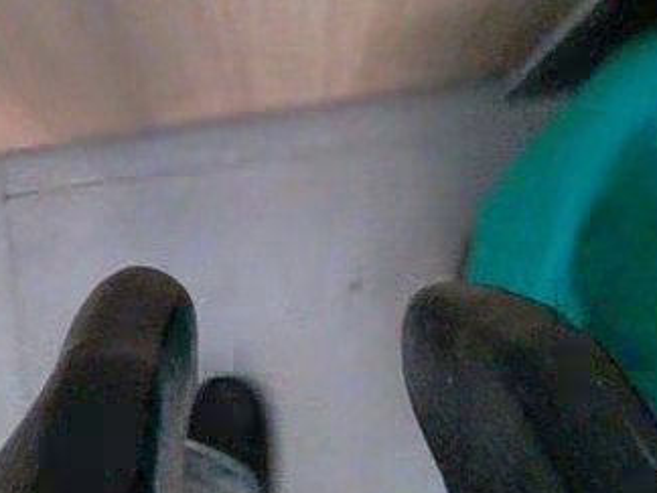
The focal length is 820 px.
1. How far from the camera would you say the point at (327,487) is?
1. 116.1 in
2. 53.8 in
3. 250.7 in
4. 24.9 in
4
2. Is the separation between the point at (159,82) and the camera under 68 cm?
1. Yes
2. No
1
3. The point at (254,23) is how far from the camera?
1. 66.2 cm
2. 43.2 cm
2
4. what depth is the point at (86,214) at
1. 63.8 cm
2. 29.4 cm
1
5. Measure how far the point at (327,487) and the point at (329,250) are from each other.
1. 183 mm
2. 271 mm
1
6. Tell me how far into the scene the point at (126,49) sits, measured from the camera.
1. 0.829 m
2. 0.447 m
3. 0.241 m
2
